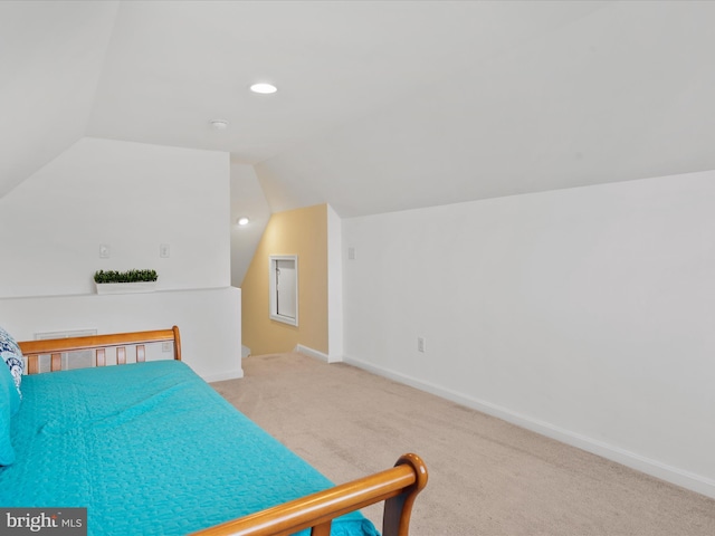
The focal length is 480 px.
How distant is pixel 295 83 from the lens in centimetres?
276

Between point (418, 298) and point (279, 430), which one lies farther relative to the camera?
point (418, 298)

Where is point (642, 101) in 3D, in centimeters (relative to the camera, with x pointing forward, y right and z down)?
(216, 128, -75)

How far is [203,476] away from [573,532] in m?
1.60

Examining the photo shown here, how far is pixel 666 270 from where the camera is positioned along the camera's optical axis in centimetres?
244

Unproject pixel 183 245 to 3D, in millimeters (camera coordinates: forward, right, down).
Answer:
(4367, -1575, -208)

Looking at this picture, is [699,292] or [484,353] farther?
[484,353]

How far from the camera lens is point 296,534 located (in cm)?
104

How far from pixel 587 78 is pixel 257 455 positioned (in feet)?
6.97

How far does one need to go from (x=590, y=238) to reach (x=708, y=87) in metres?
1.00

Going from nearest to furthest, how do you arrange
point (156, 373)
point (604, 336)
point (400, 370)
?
point (156, 373) < point (604, 336) < point (400, 370)

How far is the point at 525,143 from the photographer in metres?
2.80

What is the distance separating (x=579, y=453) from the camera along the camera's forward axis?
276cm

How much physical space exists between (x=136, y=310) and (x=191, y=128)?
1.51 metres

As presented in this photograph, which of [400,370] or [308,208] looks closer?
[400,370]

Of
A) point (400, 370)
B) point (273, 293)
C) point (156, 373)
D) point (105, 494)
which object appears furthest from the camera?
point (273, 293)

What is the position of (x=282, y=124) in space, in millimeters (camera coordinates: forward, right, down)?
(3625, -567, -1080)

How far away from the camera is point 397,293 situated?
4332mm

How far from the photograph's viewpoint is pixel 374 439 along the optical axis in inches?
118

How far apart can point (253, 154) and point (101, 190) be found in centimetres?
138

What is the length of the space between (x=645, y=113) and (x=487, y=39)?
2.62 ft

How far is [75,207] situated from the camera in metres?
3.91

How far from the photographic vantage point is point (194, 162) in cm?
439
